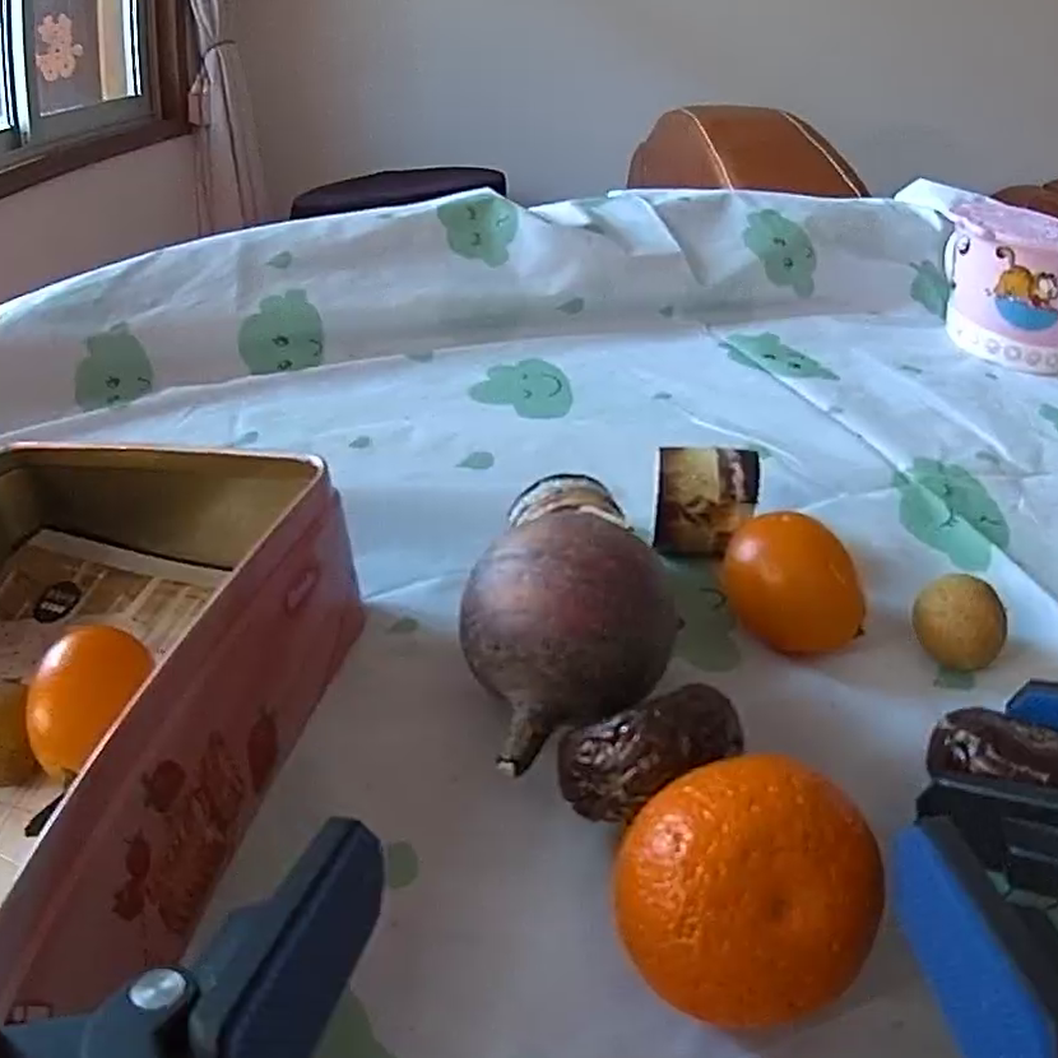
Prompt: Between the small orange fruit at [89, 692] and the smooth orange fruit at [789, 578], which is at greater depth?
Response: The smooth orange fruit

Prompt: Between the small yellow fruit at [961, 622] and the dark date, which is at greater depth?
Response: The small yellow fruit

Prompt: Between the big purple-brown round fruit at [567, 631] and the pink cartoon cup, which is at greater depth?
Response: The pink cartoon cup

Prompt: Between the pink tin box and the large orange, which is at greater depth?
Response: The pink tin box

Prompt: How far would I have to move to get from the large orange at [748, 887] to the big purple-brown round fruit at [567, 631] in a straight line?
Response: Around 64 mm

Prompt: Planning a pinch grasp on the smooth orange fruit at [789, 578]: how wide is it?
Response: Around 35 mm

